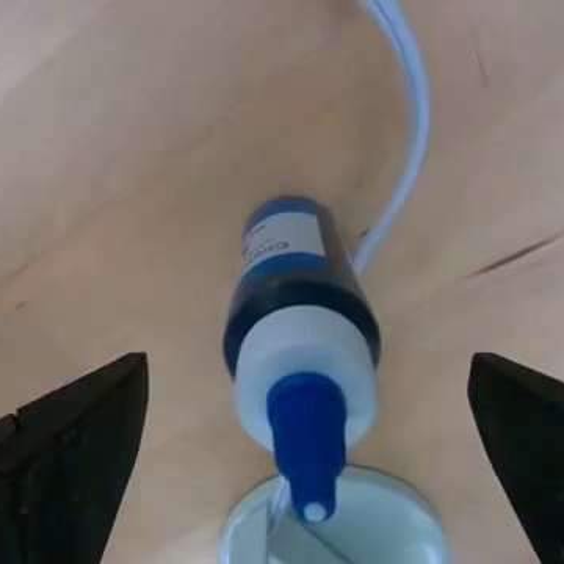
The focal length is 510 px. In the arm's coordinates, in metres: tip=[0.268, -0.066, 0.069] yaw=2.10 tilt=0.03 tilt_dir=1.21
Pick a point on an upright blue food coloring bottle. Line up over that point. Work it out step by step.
Upright blue food coloring bottle: at (298, 339)
Where the gripper would land: (292, 376)
Gap right in the picture ≈ -0.001 m
Gap up in the picture ≈ 0.016 m
Picture right, in the arm's axes = (cos(yaw), sin(yaw)) = (cos(2.10), sin(2.10)) = (-0.505, 0.863)
Picture up, in the arm's axes = (-sin(yaw), cos(yaw)) = (-0.863, -0.505)
Move = gap right × picture right + gap up × picture up = -0.001 × (-0.505, 0.863) + 0.016 × (-0.863, -0.505) = (-0.013, -0.009) m
New position = tip + move = (0.268, -0.066) + (-0.013, -0.009) = (0.255, -0.075) m
Distance to move = √((-0.013)² + (-0.009)²) = 0.016 m
Already lined up (within 0.02 m)? 0.016 < 0.02, so yes
